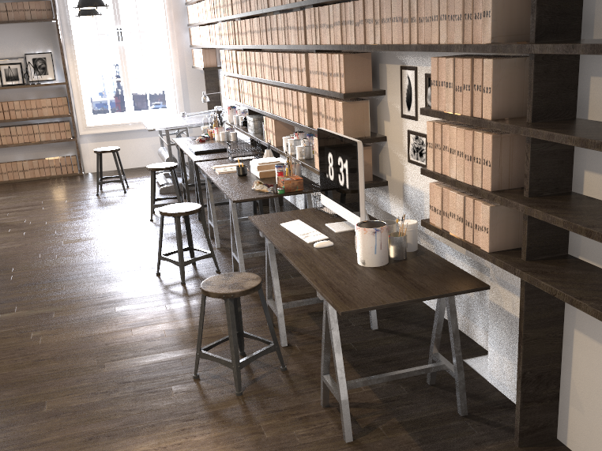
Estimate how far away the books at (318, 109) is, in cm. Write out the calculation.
Edge pixels: (317, 96), (319, 127)
Actual size ~ 21.6 cm
Size in pixels = sqrt((319 - 317)**2 + (127 - 96)**2) = 31 px
Focal length ~ 700 px
Depth = focal length * actual size / size in pixels = 700 * 21.6 / 31 = 487.7 cm
